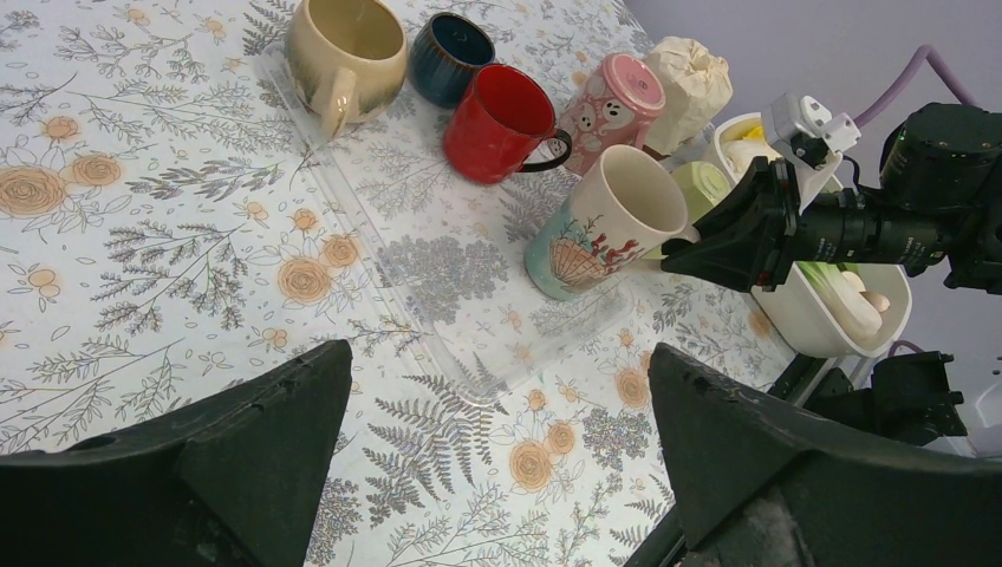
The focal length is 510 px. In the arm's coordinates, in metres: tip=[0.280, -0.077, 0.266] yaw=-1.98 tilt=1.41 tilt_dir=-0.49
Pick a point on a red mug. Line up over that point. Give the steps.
Red mug: at (509, 136)
Spot straight below the gripper: (330, 480)
Offset right in the image ≈ 0.093 m
Offset up in the image ≈ 0.290 m
Image right, in the arm's axes = (cos(yaw), sin(yaw)) = (cos(-1.98), sin(-1.98)) = (-0.398, -0.917)
Image up, in the arm's axes = (-sin(yaw), cos(yaw)) = (0.917, -0.398)
Move = offset right · image right + offset up · image up = 0.093 · (-0.398, -0.917) + 0.290 · (0.917, -0.398) = (0.229, -0.201) m
Target = tip + move = (0.280, -0.077) + (0.229, -0.201) = (0.509, -0.278) m
Length of the move = √(0.229² + (-0.201)²) = 0.305 m
Lined up before the move (within 0.02 m)? 0.305 ≥ 0.02, so no
